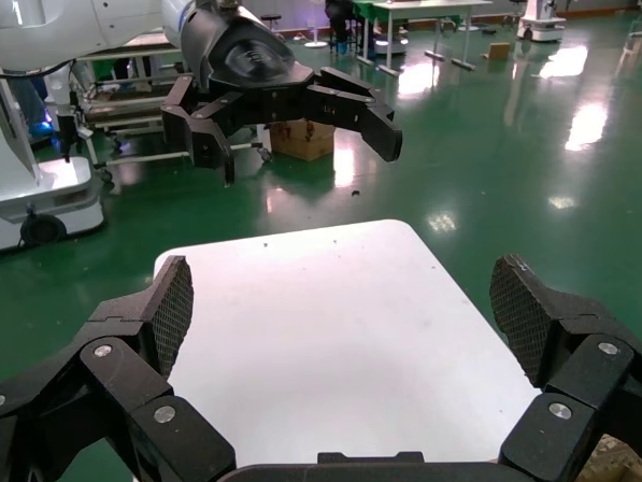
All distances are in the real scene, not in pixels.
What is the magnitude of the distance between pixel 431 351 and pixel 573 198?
2171mm

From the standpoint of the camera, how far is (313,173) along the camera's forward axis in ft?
9.657

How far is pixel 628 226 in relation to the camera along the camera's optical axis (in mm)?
2295

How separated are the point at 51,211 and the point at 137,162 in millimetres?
998

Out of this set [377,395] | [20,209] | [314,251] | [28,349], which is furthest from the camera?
[20,209]

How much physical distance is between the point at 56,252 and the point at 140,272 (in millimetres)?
520

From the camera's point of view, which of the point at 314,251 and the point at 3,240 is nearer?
the point at 314,251

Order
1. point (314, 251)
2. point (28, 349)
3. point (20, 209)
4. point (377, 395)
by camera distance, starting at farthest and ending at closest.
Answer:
point (20, 209), point (28, 349), point (314, 251), point (377, 395)

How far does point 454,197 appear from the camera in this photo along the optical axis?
8.483ft

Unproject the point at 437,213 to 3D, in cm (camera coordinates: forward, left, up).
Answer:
(244.8, -60.0, 14.2)

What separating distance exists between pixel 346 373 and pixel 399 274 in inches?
10.86

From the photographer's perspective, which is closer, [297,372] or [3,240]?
[297,372]

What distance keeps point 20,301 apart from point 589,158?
3.208 m

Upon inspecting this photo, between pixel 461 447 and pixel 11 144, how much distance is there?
227.5 centimetres

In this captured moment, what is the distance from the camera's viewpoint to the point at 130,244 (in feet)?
7.739

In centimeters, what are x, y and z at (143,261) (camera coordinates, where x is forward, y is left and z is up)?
(223.4, 85.5, -10.1)

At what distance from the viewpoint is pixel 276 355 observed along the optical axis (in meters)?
0.755

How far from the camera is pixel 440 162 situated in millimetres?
2965

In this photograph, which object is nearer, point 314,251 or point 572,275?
point 314,251

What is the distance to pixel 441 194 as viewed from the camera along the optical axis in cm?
262.4

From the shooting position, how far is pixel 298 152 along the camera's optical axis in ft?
10.659

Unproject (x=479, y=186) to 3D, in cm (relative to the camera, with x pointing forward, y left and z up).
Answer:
(267.2, -89.1, 30.7)

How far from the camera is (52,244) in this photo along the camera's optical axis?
237.5cm
